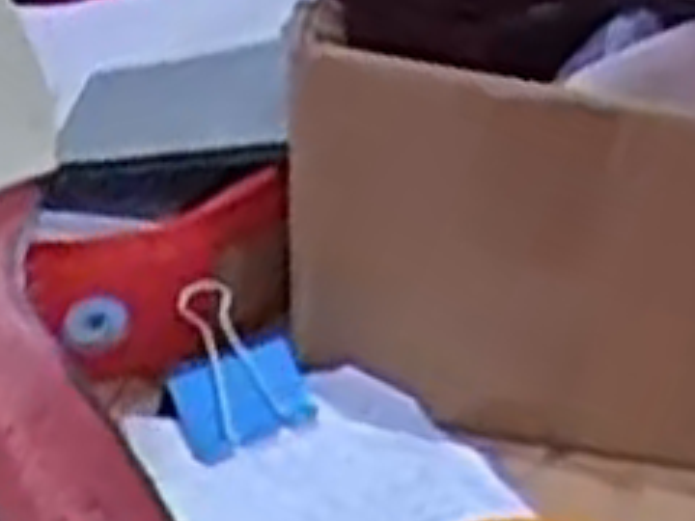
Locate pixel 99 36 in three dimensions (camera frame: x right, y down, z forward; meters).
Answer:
(-0.112, -0.102, 0.903)

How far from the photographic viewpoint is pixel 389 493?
2.295 feet

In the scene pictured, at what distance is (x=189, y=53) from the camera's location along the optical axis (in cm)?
85.6

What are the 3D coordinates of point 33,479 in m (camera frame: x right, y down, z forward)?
(-0.100, 0.070, 0.629)

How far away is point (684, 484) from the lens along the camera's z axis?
710 mm

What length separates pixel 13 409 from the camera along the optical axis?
0.64 metres

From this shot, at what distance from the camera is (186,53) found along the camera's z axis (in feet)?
2.82

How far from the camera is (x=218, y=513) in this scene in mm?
677

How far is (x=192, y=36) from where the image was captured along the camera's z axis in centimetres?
85.9

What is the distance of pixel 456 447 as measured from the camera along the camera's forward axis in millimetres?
715

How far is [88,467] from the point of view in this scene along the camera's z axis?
62.9cm

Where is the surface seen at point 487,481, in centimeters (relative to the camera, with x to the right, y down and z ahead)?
(5.0, 7.9, 70.6)
